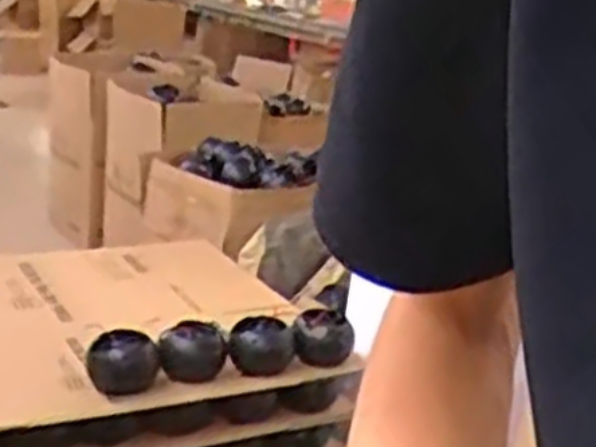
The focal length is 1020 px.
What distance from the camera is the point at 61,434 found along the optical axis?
5.579ft

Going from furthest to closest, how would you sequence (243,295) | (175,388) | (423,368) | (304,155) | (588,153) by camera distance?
(304,155) > (243,295) > (175,388) > (423,368) > (588,153)

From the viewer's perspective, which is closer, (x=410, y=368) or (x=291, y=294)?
(x=410, y=368)

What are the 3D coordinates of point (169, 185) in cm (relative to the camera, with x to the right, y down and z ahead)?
(-33.5, -9.8, 266.8)

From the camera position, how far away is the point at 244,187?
100.21 inches

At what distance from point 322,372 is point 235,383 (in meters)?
0.177

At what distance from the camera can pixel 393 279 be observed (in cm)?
36.9

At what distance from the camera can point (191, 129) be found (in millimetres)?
2848

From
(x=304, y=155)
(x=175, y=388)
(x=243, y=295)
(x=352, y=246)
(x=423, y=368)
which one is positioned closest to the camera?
(x=352, y=246)

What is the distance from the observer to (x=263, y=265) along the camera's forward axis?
2.525 metres

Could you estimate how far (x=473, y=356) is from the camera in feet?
1.447

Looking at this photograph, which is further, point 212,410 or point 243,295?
point 243,295

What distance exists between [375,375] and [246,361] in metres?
1.426

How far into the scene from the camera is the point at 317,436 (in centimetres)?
197.6

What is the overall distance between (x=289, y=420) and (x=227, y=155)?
0.922 metres

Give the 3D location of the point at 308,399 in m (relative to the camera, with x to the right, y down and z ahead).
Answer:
(0.019, 0.334, 1.934)

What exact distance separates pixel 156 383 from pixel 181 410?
7.7 cm

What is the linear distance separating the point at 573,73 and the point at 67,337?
180.9 cm

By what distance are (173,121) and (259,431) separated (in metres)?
1.185

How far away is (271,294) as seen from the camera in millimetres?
2495

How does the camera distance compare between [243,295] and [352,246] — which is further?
[243,295]

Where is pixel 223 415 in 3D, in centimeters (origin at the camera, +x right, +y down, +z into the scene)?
(-13.6, 35.0, 186.4)

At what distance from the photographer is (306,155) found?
9.164 ft
